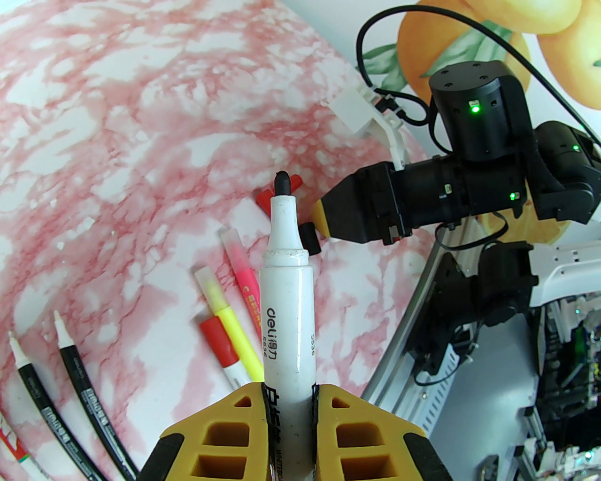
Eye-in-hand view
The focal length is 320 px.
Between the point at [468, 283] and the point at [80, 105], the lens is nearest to the point at [80, 105].
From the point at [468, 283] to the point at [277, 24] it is 51.8 cm.
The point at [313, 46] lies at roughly 49.0 cm from the camera.
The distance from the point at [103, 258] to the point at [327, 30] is 59.8 cm.
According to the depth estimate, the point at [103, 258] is 20.8 cm from the camera.
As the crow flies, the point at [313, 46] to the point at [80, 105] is 41.8 cm.
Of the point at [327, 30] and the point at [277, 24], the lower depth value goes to the point at [277, 24].
